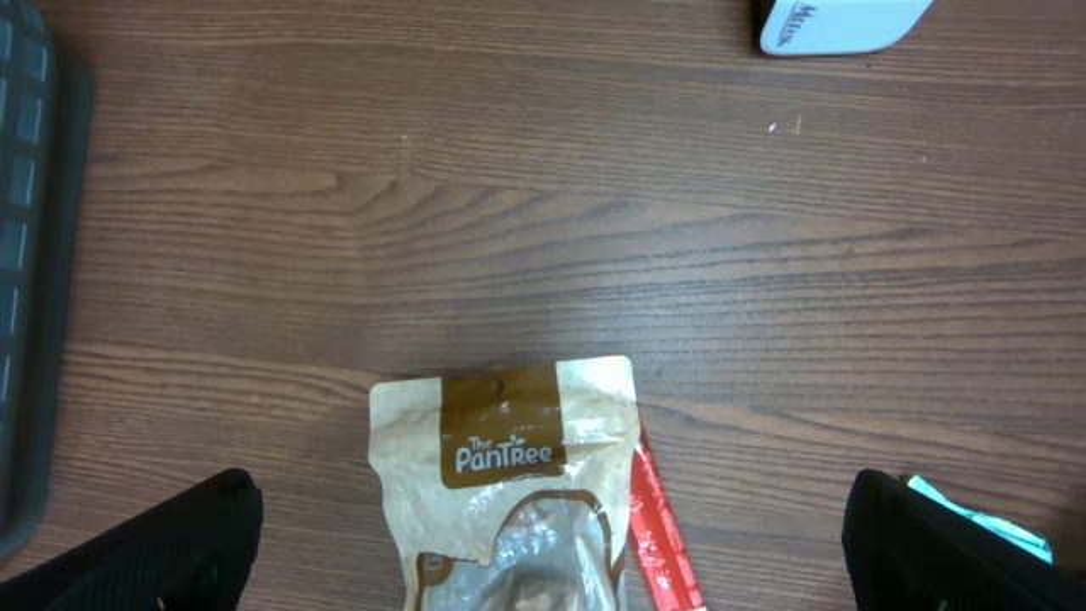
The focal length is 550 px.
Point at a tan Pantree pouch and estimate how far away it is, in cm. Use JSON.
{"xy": [503, 443], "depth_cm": 30.7}
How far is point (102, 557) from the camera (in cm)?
6.3
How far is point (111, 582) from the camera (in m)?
0.063
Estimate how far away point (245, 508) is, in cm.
8.9
